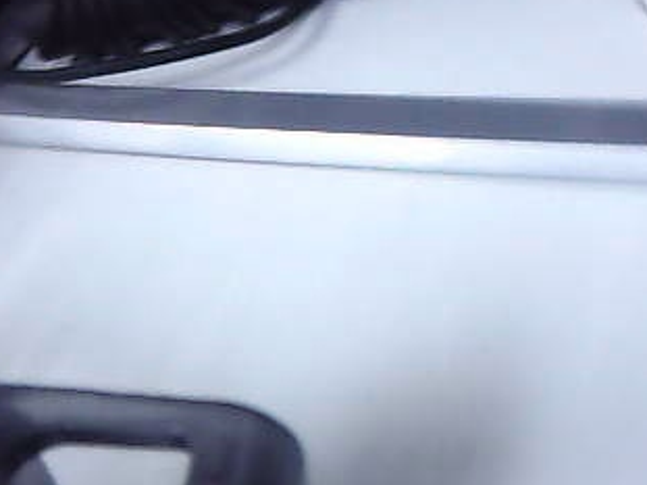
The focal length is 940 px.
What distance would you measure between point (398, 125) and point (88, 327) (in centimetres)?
8.8

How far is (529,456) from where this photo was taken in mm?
164

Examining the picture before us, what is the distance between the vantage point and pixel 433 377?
0.601 ft

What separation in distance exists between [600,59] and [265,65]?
3.78 inches

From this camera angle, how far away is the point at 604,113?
217 millimetres

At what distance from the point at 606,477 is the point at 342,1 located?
0.607ft

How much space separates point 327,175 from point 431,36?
59mm

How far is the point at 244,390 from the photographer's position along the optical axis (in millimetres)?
194

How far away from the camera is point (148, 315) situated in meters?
0.22

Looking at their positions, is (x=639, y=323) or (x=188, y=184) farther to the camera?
(x=188, y=184)

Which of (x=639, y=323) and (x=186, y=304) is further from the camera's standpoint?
(x=186, y=304)

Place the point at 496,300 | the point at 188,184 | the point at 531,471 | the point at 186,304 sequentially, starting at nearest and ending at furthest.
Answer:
1. the point at 531,471
2. the point at 496,300
3. the point at 186,304
4. the point at 188,184

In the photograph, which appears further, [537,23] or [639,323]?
[537,23]

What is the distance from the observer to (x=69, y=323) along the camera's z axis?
0.732 feet

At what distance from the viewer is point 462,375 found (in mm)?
181

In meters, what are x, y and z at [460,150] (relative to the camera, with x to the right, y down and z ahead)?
(0.033, -0.022, 0.224)

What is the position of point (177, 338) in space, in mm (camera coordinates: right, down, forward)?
(-32, 21, 210)

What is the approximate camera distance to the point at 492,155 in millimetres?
221

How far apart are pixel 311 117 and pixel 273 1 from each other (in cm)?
6.4

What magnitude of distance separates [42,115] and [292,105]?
0.08 metres

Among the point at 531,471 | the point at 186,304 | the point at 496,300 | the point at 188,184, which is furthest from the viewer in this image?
the point at 188,184

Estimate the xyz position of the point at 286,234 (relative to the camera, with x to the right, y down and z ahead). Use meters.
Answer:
(-0.009, -0.002, 0.226)

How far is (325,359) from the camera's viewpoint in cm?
19.4
